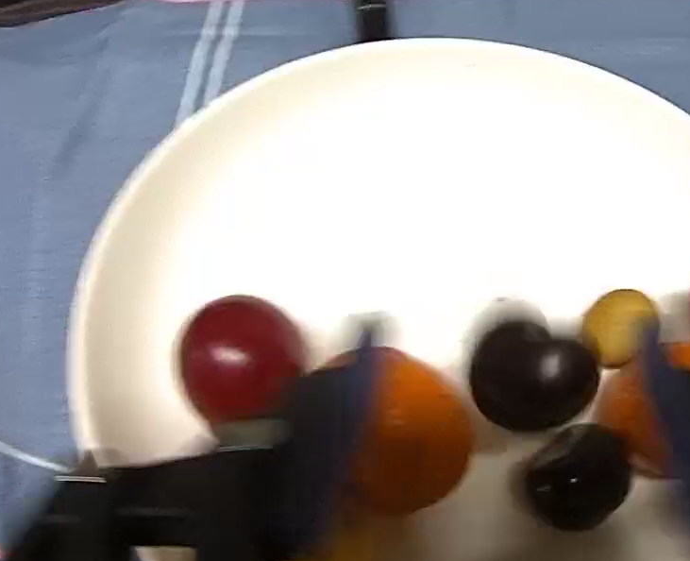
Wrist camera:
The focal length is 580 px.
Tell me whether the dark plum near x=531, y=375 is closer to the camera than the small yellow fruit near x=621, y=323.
Yes
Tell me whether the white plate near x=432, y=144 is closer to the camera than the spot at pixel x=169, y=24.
Yes
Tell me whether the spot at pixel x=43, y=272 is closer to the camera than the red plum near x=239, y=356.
No
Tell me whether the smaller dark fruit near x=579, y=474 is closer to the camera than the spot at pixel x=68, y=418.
Yes
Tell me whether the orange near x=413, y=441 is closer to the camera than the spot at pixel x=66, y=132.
Yes
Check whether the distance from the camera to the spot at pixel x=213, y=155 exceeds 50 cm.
No
